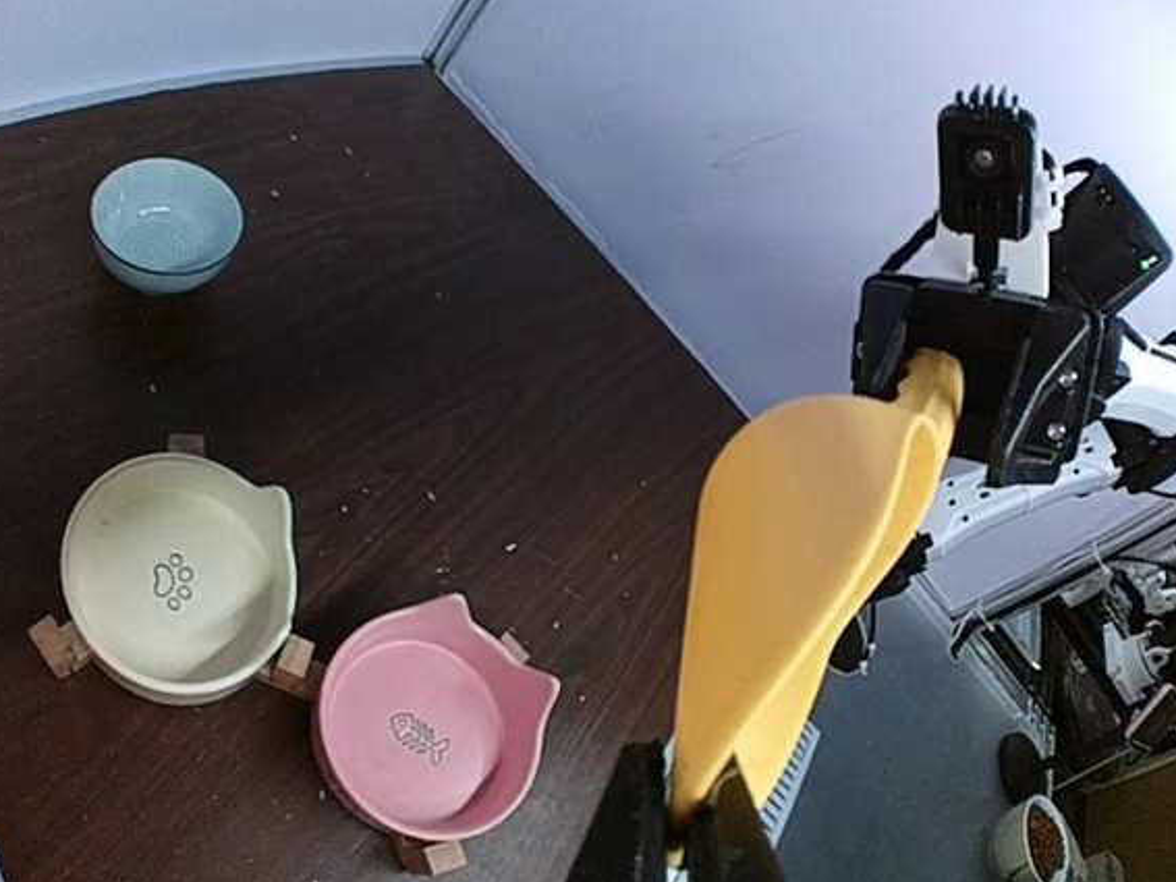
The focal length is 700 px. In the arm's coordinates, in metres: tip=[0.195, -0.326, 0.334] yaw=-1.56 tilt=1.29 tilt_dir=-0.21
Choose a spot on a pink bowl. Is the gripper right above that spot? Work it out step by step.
Pink bowl: at (432, 719)
Spot straight below the gripper: (294, 864)
Offset right in the image ≈ 0.056 m
Offset up in the image ≈ 0.100 m
Image right, in the arm's axes = (cos(yaw), sin(yaw)) = (cos(-1.56), sin(-1.56)) = (0.011, -1.000)
Image up, in the arm's axes = (-sin(yaw), cos(yaw)) = (1.000, 0.011)
Move = offset right · image right + offset up · image up = 0.056 · (0.011, -1.000) + 0.100 · (1.000, 0.011) = (0.101, -0.055) m
Target = tip + move = (0.195, -0.326) + (0.101, -0.055) = (0.296, -0.381) m
Distance to move = √(0.101² + (-0.055)²) = 0.115 m
Lined up (within 0.02 m)? 0.115 ≥ 0.02, so no
